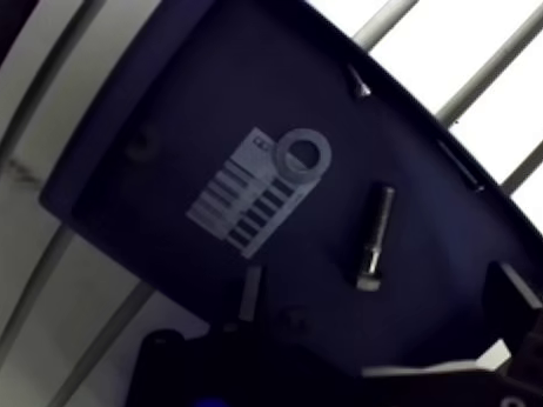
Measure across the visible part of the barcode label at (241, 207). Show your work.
Real size ≈ 4.2 cm
Edges: (217, 237), (277, 165)
Apparent size = √((277 - 217)² + (237 - 165)²) = 94 px
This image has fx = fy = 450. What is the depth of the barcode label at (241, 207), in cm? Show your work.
Depth = focal length × real size / apparent size = 450 × 4.2 / 94 = 20.1 cm
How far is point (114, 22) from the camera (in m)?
0.165
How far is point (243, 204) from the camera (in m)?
0.194
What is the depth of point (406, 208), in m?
0.199
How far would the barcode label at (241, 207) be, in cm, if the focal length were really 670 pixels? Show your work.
Depth = focal length × real size / apparent size = 670 × 4.2 / 94 = 29.9 cm
